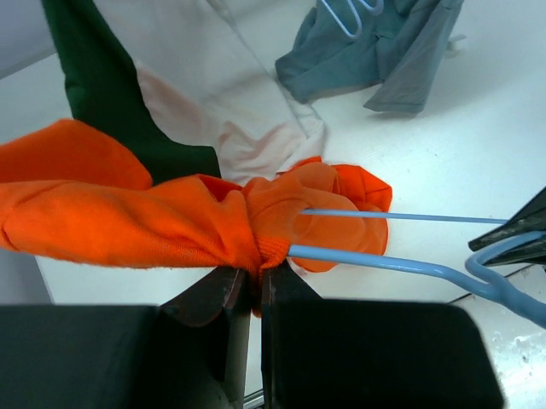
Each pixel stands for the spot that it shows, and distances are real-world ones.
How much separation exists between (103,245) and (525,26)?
74.2 cm

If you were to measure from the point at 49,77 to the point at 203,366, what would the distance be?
76.2 centimetres

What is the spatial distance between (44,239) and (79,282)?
0.519m

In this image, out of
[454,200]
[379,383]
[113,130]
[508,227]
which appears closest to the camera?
[379,383]

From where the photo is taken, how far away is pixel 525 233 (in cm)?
16.7

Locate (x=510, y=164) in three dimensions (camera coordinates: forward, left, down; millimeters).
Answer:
(544, -398, -75)

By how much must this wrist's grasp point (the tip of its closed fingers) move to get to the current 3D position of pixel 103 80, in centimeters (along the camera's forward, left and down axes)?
(16.9, 15.5, -14.1)

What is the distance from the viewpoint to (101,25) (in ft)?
1.053

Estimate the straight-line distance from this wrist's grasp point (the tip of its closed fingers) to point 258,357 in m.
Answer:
0.447

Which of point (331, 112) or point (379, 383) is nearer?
point (379, 383)

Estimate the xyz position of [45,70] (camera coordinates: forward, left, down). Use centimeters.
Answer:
(63.8, 43.4, -27.0)

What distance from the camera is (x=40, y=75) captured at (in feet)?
2.092

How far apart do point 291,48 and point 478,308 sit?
533 millimetres

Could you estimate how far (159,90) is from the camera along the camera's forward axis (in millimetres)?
418

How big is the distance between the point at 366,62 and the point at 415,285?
0.373 meters

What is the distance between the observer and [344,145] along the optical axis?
568 mm

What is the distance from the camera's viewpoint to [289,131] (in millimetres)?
540

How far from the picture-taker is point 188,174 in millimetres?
438

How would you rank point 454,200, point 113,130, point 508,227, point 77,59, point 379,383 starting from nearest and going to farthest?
point 379,383 → point 508,227 → point 77,59 → point 113,130 → point 454,200

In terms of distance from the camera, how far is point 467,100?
56.0cm

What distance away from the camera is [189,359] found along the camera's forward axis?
0.054 metres

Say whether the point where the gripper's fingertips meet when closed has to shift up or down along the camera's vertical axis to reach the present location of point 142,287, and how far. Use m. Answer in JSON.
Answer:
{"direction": "down", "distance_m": 0.116}

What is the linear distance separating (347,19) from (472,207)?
373 millimetres

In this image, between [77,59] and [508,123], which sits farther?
[508,123]

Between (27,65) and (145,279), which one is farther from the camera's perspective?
(27,65)

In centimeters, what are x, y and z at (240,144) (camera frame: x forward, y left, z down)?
(54.4, 4.8, -10.6)

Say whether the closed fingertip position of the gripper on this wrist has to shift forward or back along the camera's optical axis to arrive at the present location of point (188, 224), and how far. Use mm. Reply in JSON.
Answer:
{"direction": "back", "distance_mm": 29}
